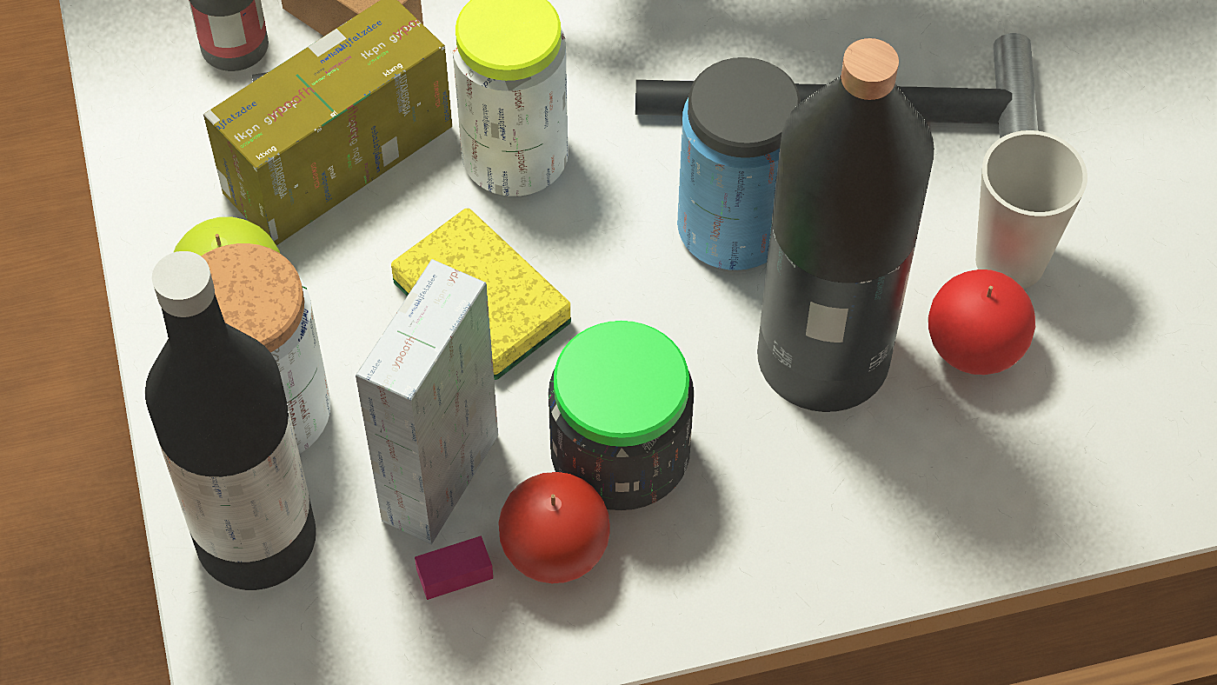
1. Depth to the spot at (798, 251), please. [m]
1.35
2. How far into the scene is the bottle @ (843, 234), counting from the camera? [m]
1.32
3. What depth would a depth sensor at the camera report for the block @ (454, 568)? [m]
1.41
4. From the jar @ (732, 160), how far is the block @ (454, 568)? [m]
0.31
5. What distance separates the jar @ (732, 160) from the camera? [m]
1.44
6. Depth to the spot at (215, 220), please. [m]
1.50
